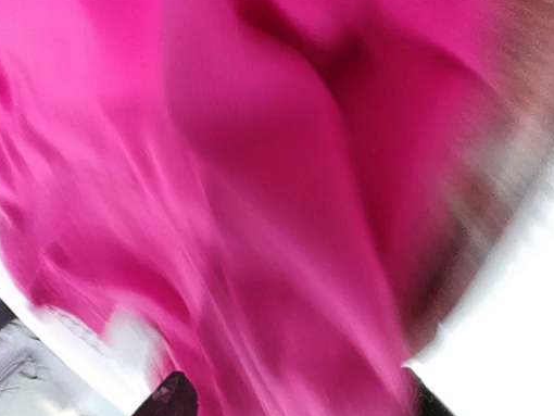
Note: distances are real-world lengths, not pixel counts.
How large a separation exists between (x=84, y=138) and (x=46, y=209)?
0.055 meters

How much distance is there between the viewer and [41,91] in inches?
5.41

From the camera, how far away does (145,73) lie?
0.355 ft

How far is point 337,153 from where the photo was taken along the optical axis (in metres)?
0.094

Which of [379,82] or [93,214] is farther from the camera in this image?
[93,214]

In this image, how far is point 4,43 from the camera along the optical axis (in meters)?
0.136

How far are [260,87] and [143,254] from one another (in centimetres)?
8.6

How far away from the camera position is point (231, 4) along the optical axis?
0.287 feet

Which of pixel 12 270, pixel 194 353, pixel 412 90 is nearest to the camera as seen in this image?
pixel 412 90

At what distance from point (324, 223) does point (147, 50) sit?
7.5 centimetres

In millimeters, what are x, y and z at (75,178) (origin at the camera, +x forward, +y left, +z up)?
(148, 88, 13)

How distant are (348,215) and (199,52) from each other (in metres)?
0.059

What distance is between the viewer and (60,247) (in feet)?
0.527

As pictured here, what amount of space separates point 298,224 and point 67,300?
5.48 inches

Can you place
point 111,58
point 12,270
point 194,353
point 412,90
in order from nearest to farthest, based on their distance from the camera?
1. point 412,90
2. point 111,58
3. point 194,353
4. point 12,270

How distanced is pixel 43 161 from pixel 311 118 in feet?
0.441

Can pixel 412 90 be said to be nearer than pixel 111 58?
Yes

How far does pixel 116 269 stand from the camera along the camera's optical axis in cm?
14.9

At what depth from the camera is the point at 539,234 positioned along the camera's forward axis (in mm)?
107

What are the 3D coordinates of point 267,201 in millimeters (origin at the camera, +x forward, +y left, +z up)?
(99, 2, 2)

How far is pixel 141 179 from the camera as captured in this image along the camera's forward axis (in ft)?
0.417

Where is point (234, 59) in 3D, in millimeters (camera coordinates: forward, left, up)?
(93, 11, 39)

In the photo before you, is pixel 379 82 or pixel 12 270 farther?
pixel 12 270
